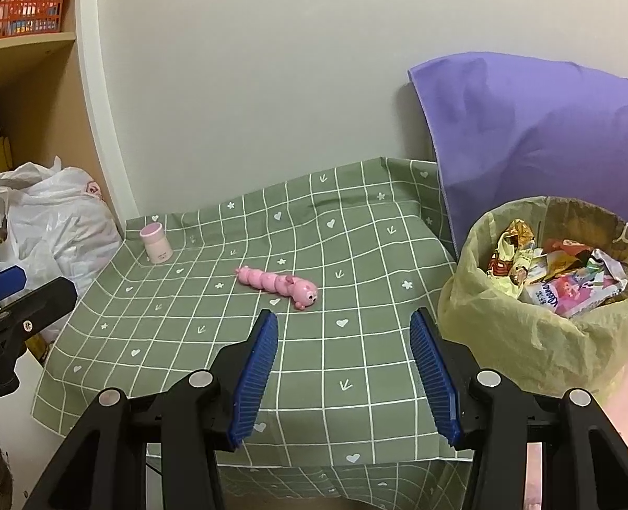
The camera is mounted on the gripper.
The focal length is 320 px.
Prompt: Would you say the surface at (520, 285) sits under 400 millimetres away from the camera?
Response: Yes.

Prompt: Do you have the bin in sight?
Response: Yes.

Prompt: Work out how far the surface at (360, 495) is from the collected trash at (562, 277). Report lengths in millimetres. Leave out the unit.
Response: 506

